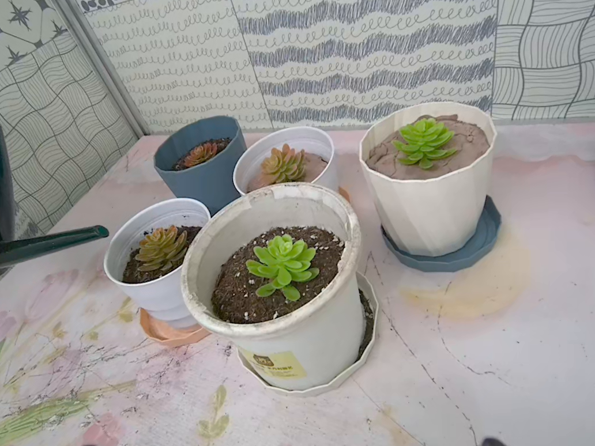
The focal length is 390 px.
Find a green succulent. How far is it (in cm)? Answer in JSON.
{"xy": [284, 259], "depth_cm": 34.8}
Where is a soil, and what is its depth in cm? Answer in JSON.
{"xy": [238, 304], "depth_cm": 35.8}
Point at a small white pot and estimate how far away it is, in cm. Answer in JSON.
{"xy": [157, 295], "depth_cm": 41.4}
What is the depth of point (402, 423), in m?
0.352
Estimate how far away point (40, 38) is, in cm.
79.1
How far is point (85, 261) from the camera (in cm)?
67.9
